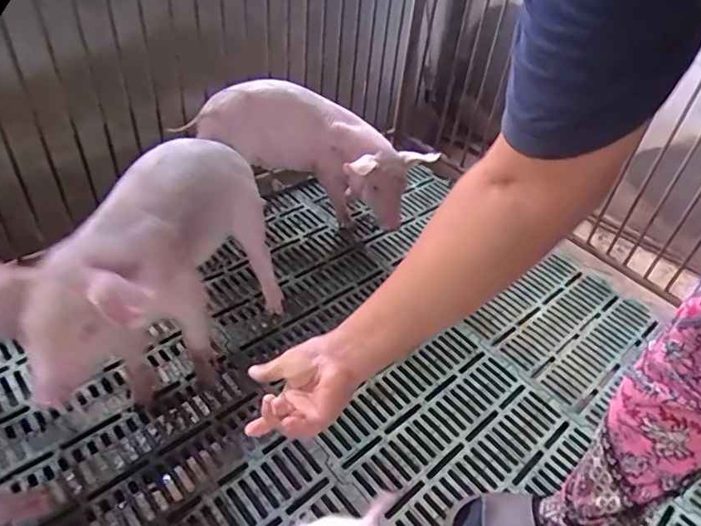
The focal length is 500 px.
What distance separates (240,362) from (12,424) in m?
0.366

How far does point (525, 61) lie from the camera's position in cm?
28.6

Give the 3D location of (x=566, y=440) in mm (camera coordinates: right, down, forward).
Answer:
(387, 319, 867)

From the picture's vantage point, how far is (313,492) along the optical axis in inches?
30.74

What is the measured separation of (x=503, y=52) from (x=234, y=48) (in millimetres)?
639

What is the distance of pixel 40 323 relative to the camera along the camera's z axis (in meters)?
0.665

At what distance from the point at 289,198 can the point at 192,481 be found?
29.90 inches

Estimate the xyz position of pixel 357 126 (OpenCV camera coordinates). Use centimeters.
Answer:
(1.8, -29.1, 106.8)

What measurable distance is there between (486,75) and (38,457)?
121.7 cm

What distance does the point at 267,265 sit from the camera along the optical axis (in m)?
1.078

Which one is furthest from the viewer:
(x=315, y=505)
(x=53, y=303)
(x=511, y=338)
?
(x=511, y=338)

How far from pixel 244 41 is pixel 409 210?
56.5 centimetres

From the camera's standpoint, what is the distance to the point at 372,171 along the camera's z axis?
1.014 m

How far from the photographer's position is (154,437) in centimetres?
90.8

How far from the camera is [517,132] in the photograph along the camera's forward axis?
0.317 m

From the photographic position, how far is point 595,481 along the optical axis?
628mm

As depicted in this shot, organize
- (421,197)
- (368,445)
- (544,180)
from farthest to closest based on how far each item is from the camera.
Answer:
(421,197) > (368,445) > (544,180)

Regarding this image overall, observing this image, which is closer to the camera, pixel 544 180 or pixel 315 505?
pixel 544 180

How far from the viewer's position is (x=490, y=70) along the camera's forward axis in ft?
4.078

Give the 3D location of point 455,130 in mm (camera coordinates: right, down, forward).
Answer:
(299, -374, 1390)

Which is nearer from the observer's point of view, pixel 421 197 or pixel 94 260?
pixel 94 260

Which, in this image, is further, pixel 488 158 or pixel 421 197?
pixel 421 197

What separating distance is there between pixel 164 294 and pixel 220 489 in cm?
31.1
